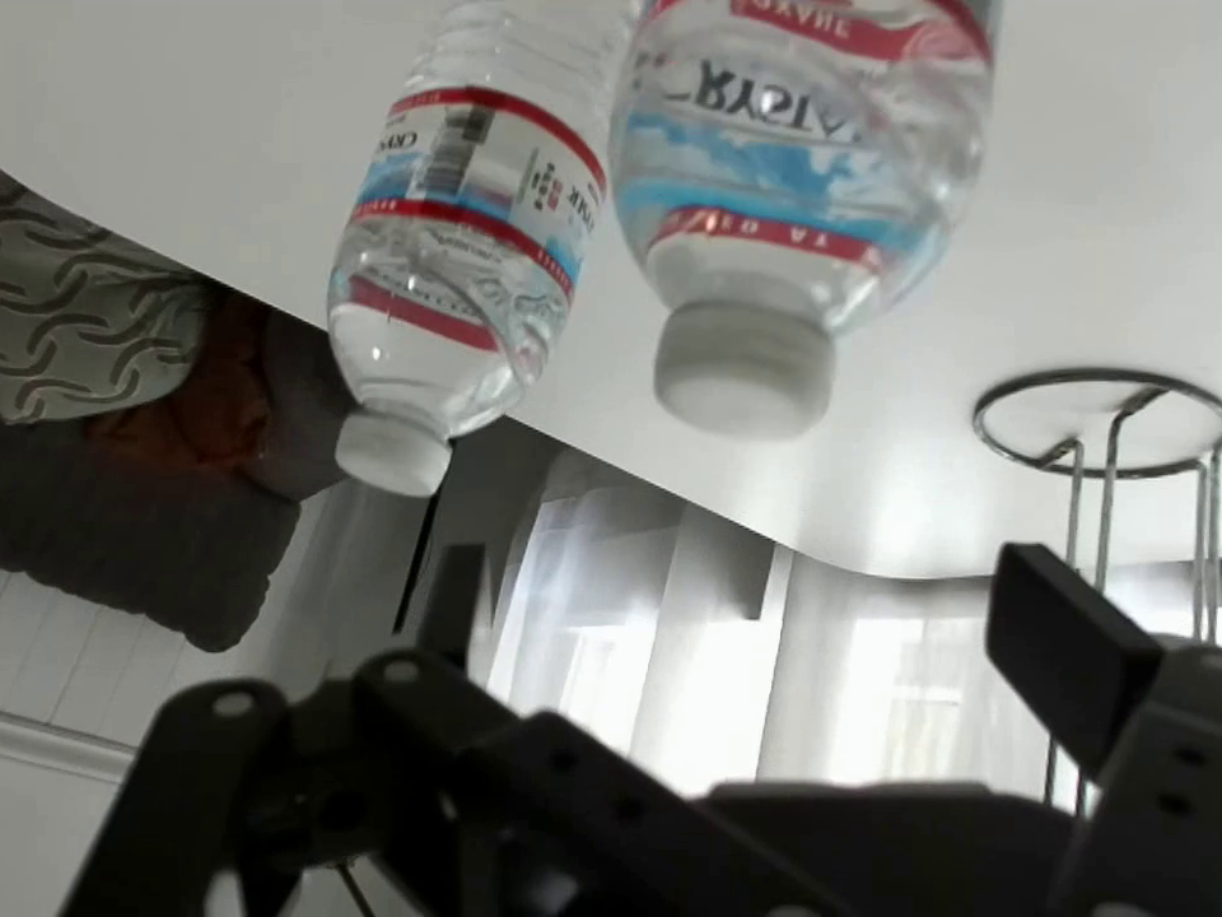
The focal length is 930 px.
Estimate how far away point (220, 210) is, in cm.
56.3
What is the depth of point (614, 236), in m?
0.470
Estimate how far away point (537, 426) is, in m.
0.730
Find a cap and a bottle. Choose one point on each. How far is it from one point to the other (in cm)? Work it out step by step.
Cap: pixel (393, 454), depth ≈ 23.6 cm
Bottle: pixel (484, 182), depth ≈ 23.3 cm
Difference across the image ≈ 7.1 cm
Depth difference = 23.6 − 23.3 = 0.3 cm
Distance = √(difference across the image² + depth difference²) = √(7.1² + 0.3²) = 7.1 cm
